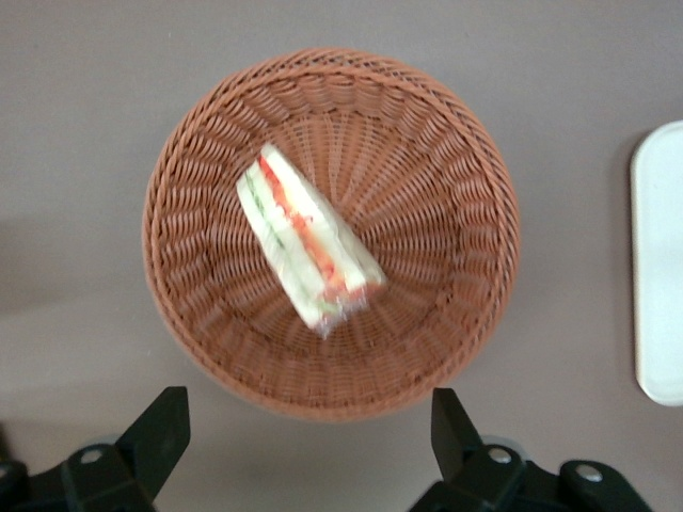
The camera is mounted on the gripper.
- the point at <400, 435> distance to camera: 16.6 inches
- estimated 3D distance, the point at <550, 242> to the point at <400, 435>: 9.4 inches
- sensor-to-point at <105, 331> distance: 15.6 inches
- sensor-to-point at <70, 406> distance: 16.3 inches
